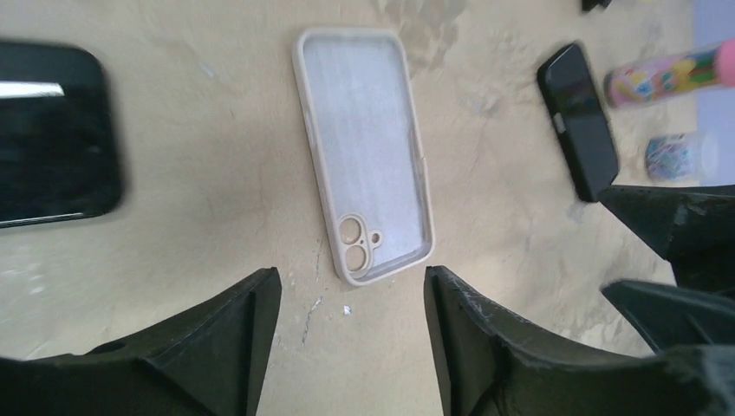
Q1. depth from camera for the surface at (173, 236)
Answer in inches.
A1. 7.0 in

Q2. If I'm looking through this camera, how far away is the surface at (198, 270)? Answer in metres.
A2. 0.185 m

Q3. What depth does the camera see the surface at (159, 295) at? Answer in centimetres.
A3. 17.6 cm

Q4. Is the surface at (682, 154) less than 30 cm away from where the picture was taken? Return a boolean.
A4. false

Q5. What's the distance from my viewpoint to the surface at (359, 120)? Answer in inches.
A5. 9.2 in

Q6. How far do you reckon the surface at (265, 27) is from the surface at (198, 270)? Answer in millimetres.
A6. 133 mm

